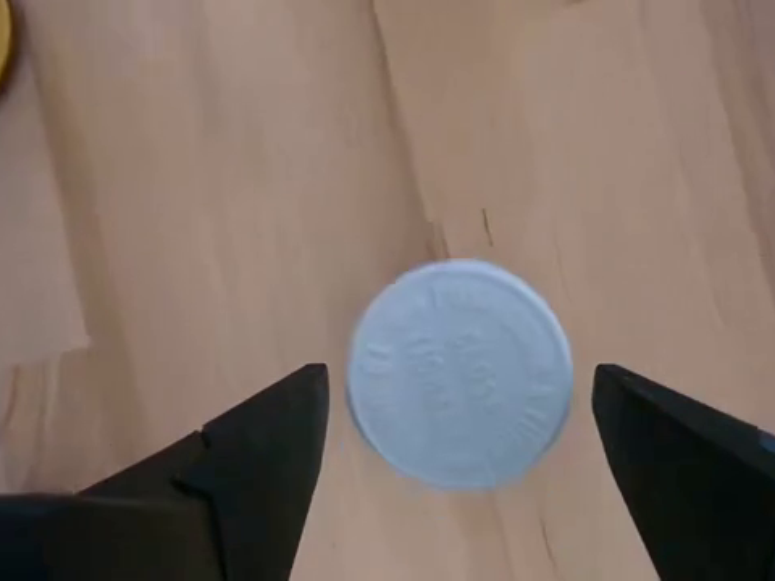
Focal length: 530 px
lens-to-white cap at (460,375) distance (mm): 103
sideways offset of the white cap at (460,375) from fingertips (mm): left 2
